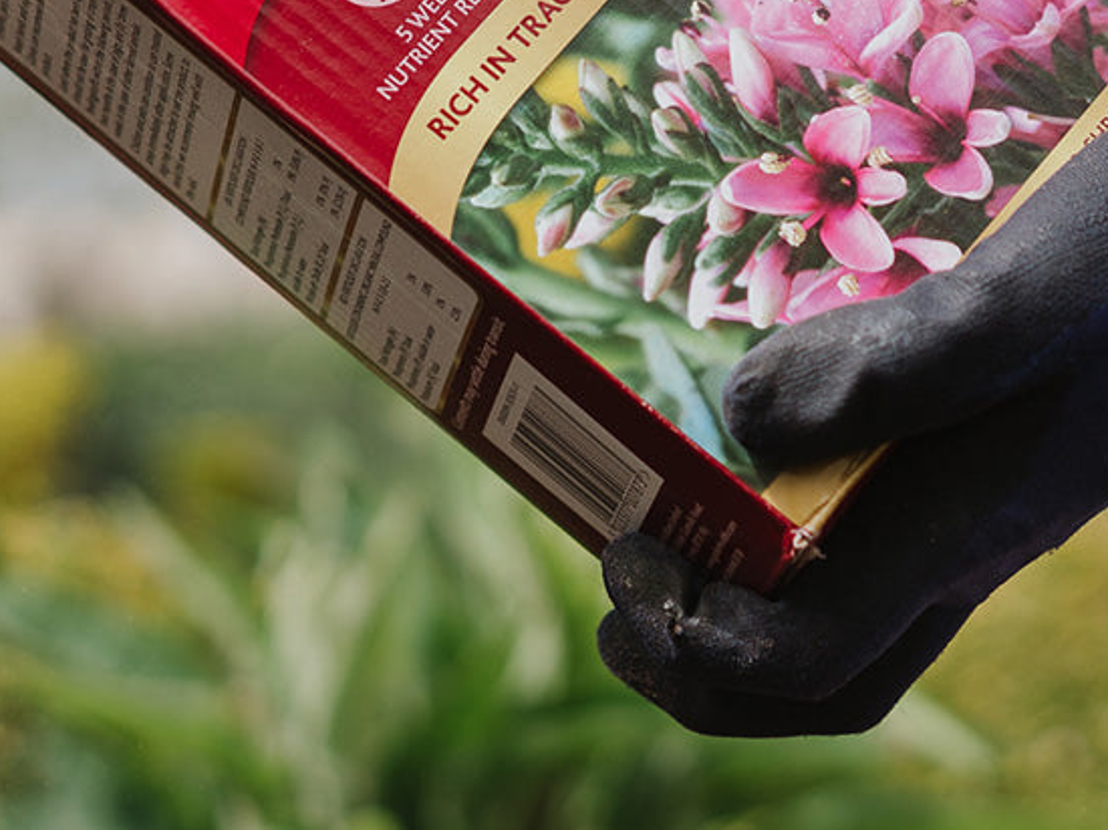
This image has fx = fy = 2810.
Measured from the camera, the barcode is 0.62 m away.
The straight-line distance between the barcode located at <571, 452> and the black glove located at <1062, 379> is 0.11 m.
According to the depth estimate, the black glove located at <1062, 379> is 0.61 m from the camera.
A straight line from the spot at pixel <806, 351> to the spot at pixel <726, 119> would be 0.06 m long.
